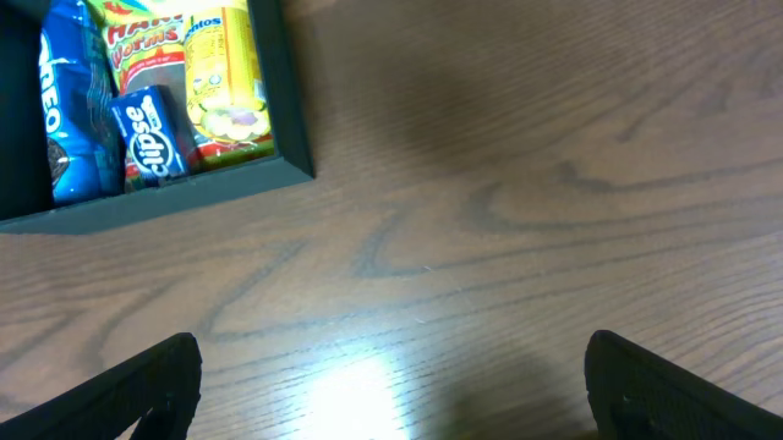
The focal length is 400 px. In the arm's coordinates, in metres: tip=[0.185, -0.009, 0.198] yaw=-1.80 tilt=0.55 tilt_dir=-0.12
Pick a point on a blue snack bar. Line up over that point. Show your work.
Blue snack bar: at (86, 165)
Where the gripper would land: (408, 294)
Gap right in the picture: about -0.236 m
Gap up in the picture: about 0.095 m
Picture right, in the arm's axes = (cos(yaw), sin(yaw)) = (cos(-1.80), sin(-1.80)) = (-0.227, -0.974)
Picture up, in the arm's axes = (-sin(yaw), cos(yaw)) = (0.974, -0.227)
Move = gap right * picture right + gap up * picture up = -0.236 * (-0.227, -0.974) + 0.095 * (0.974, -0.227) = (0.146, 0.208) m
New position = tip + move = (0.185, -0.009) + (0.146, 0.208) = (0.331, 0.199) m
Distance to move = sqrt(0.146^2 + 0.208^2) = 0.254 m
Lined up before moving (within 0.02 m)? 0.254 >= 0.02, so no
